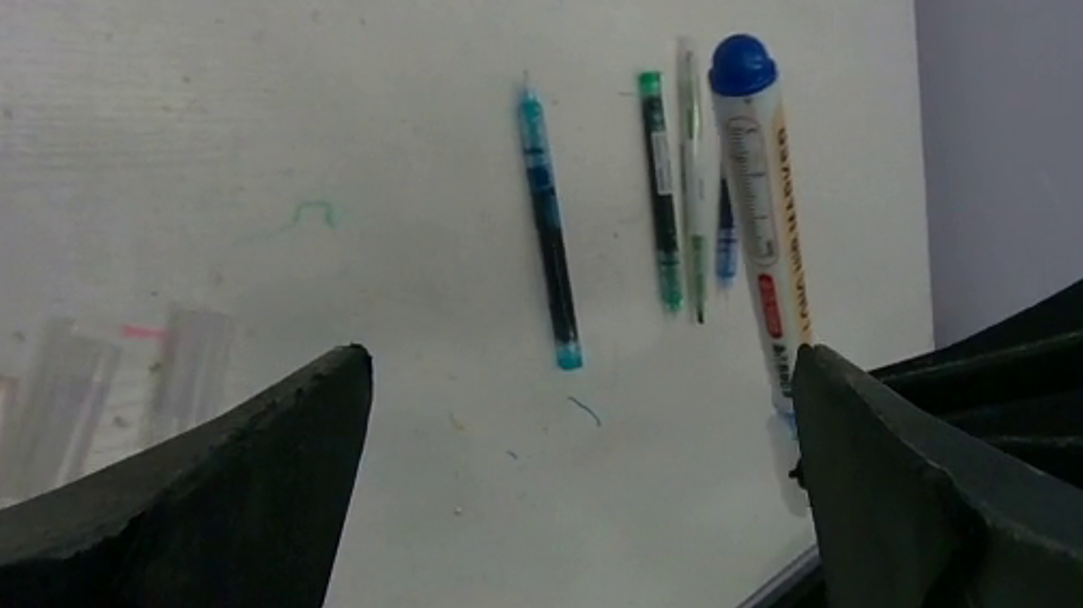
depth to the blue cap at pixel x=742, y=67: 14 centimetres
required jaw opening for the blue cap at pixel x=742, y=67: 1 centimetre
